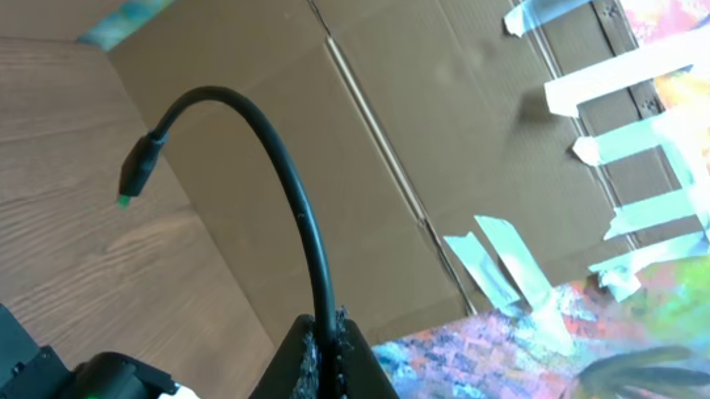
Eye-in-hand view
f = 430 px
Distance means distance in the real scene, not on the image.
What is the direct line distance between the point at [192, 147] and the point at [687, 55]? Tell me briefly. Roughly 876 millimeters.
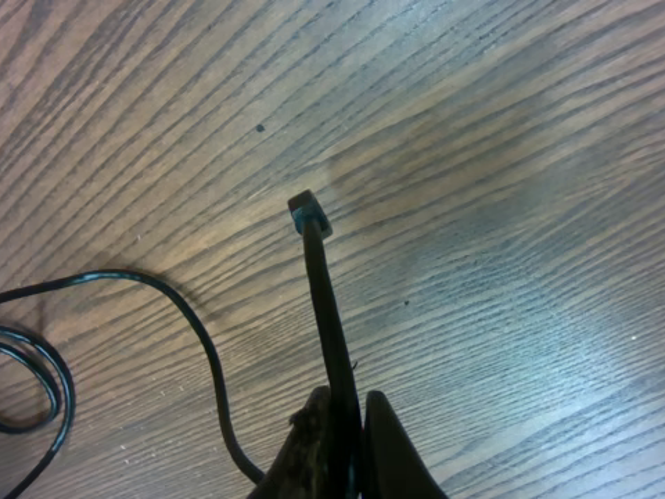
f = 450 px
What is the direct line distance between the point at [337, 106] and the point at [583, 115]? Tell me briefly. Roughly 99 millimeters.
